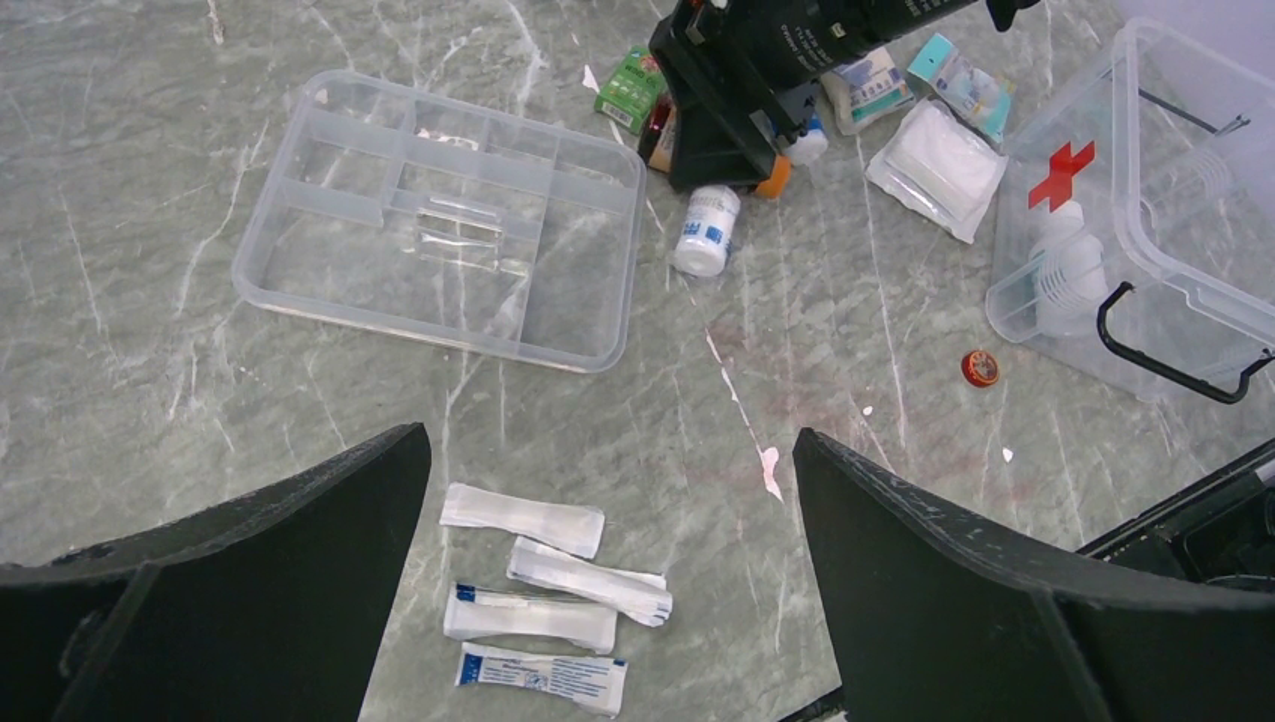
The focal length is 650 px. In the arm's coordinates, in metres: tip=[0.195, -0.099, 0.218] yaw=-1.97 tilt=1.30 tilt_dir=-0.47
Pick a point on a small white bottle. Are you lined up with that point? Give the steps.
Small white bottle: at (701, 251)
Spot straight below the gripper: (520, 550)
Error right in the picture ≈ 0.091 m
Error up in the picture ≈ 0.174 m
Picture right, in the arm's axes = (cos(yaw), sin(yaw)) = (cos(-1.97), sin(-1.97)) = (-0.389, -0.921)
Picture up, in the arm's axes = (-sin(yaw), cos(yaw)) = (0.921, -0.389)
Move = error right * picture right + error up * picture up = 0.091 * (-0.389, -0.921) + 0.174 * (0.921, -0.389) = (0.125, -0.151) m
Goal = tip + move = (0.195, -0.099) + (0.125, -0.151) = (0.320, -0.250) m
Length of the move = sqrt(0.125^2 + (-0.151)^2) = 0.196 m
Lined up (within 0.02 m)? 0.196 >= 0.02, so no
